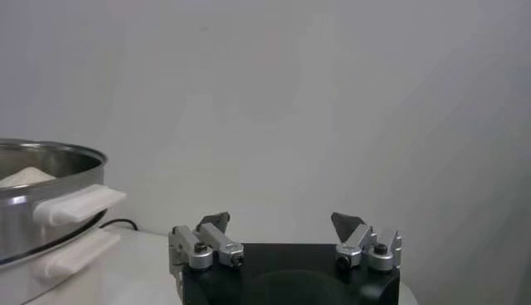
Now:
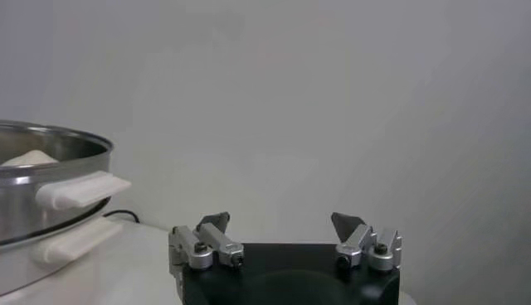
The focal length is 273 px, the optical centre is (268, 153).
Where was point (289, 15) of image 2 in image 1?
[273, 18]
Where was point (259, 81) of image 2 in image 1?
[247, 84]
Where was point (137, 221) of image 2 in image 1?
[135, 229]
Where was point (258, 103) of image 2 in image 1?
[248, 106]
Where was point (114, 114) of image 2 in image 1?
[106, 125]
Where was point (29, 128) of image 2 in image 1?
[22, 145]
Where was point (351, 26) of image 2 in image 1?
[334, 25]
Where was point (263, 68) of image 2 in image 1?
[250, 71]
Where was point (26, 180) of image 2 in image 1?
[23, 199]
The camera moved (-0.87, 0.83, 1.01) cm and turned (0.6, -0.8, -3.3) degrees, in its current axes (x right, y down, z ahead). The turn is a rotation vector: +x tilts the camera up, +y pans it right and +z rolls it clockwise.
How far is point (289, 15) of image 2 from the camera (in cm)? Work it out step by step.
In image 1: (273, 18)
Lens distortion: small
With the camera's turn undone = (273, 18) rotated by (-0.6, 0.8, 3.3) degrees = (284, 22)
Parallax in y = 22 - 15 = 7 px, too small to triangulate
Depth by eye: about 51.3 cm
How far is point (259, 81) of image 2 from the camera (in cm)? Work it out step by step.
In image 1: (247, 84)
Lens distortion: small
With the camera's turn undone = (247, 84) rotated by (-0.6, 0.8, 3.3) degrees = (255, 86)
Parallax in y = 86 - 81 = 5 px, too small to triangulate
Depth by eye: about 54.5 cm
